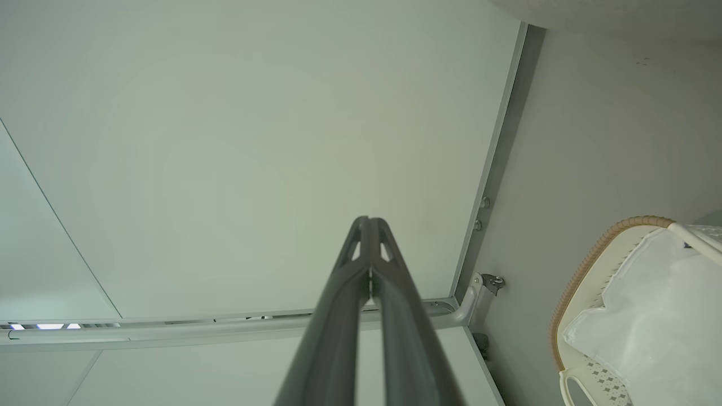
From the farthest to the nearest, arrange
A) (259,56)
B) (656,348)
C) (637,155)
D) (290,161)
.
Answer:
(290,161) → (259,56) → (637,155) → (656,348)

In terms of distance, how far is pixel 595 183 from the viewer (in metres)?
0.531

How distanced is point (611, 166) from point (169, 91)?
0.901 metres

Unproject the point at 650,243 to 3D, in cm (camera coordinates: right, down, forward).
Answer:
(37.2, 2.6, 34.2)

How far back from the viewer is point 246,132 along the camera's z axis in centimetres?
65.9

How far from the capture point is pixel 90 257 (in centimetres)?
77.1

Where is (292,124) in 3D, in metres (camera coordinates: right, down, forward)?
(-0.168, -0.238, 0.664)

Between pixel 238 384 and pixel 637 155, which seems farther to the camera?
pixel 238 384

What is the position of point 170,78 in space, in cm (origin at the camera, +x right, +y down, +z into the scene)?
(-40.6, -30.8, 57.0)

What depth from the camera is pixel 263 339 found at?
893 mm

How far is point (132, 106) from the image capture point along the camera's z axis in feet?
1.915

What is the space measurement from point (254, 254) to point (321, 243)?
0.204 m

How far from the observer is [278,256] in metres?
0.862

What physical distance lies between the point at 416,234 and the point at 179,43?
75.8 cm

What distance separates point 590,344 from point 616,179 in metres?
0.298

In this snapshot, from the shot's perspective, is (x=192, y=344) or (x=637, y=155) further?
(x=192, y=344)

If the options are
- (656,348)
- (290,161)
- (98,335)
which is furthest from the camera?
(98,335)

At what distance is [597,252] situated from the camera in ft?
1.217

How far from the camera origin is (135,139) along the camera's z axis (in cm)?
62.0

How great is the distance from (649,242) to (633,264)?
1.80 inches

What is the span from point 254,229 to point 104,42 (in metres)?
0.512

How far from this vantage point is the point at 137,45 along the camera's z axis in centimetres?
52.6

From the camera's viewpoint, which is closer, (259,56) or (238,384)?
(259,56)
